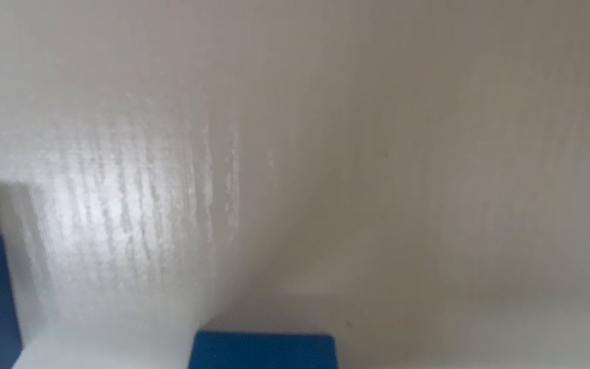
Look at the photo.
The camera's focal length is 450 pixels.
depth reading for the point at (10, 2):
2.7 in
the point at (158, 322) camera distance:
3.9 in
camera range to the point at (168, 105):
3.1 in
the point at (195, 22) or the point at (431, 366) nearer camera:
the point at (195, 22)
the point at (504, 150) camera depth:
3.5 in
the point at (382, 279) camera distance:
3.9 in
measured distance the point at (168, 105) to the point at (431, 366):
3.3 in
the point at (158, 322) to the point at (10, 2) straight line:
2.6 in
